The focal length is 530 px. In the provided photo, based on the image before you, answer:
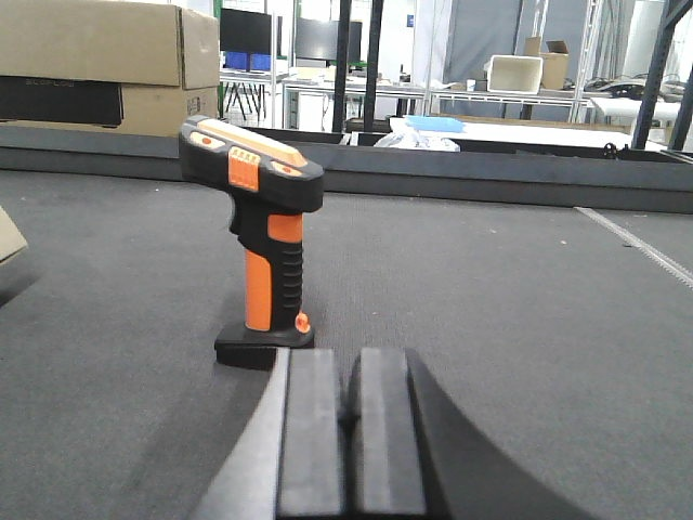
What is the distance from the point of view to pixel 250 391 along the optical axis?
389 mm

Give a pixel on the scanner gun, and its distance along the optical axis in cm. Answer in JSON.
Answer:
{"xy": [270, 254], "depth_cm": 39.3}

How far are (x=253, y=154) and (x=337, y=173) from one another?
1.908ft

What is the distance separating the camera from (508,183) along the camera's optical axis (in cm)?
92.8

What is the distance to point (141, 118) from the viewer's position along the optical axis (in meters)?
0.962

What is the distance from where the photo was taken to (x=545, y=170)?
0.918 m

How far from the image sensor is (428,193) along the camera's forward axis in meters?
0.942

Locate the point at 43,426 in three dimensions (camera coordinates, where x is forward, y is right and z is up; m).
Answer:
(0.344, -0.191, -0.116)

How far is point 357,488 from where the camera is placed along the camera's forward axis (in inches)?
3.17

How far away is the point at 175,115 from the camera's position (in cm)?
96.2

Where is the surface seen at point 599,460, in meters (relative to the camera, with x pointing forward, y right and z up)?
(0.340, 0.158, -0.136)

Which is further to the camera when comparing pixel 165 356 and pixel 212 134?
pixel 165 356

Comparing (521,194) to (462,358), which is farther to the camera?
(521,194)

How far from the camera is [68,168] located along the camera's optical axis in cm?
96.4

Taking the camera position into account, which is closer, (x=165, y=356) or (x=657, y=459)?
(x=657, y=459)

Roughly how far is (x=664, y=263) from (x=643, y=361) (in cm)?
28.5

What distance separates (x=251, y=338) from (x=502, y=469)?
0.348 metres

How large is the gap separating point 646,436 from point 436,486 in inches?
14.10
